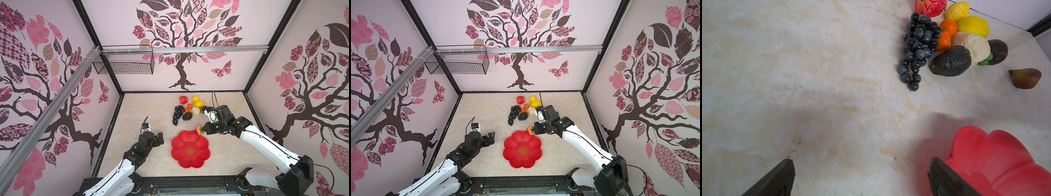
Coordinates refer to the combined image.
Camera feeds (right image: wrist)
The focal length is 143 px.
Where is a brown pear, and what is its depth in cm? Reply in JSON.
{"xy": [1025, 77], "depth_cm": 36.4}
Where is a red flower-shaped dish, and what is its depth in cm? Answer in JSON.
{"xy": [1007, 163], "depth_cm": 23.6}
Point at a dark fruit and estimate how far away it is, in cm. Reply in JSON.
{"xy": [998, 51], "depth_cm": 34.2}
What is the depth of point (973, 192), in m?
0.066
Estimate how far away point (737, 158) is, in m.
0.162
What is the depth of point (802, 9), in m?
0.278
